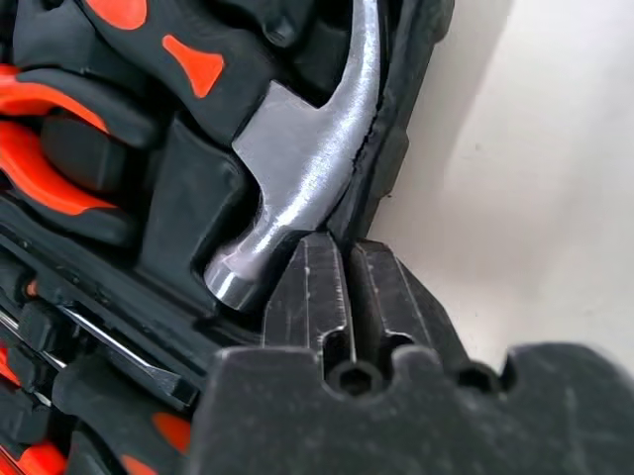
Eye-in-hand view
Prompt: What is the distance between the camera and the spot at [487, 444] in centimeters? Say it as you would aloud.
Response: Four centimetres

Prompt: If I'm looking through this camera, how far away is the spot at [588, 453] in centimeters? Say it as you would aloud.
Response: Four centimetres

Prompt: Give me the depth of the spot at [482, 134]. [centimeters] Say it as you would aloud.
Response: Eleven centimetres

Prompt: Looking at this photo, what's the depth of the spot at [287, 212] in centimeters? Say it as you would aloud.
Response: Eleven centimetres

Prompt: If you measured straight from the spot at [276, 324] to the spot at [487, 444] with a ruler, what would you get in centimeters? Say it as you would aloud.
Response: Four centimetres

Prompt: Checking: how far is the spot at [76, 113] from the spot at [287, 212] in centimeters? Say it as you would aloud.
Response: Eight centimetres

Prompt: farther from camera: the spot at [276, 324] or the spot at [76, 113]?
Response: The spot at [76, 113]

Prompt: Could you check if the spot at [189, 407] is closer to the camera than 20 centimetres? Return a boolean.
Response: True

